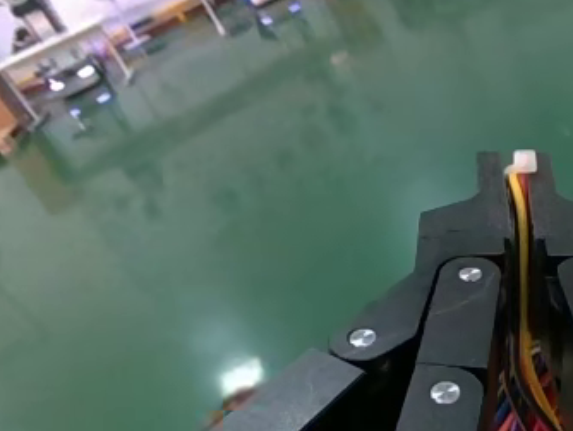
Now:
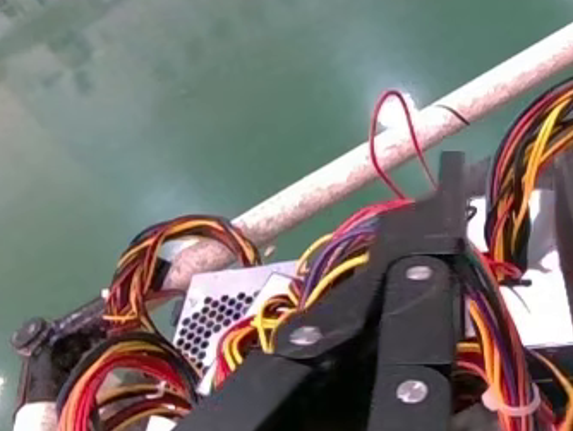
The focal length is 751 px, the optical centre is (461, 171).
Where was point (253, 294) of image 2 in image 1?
out of view
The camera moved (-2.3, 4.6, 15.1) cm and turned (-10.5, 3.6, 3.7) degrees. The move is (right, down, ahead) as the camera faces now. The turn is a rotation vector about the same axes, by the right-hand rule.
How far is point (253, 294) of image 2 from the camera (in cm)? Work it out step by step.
In image 1: out of view, so can't triangulate
Depth by eye: about 46.8 cm
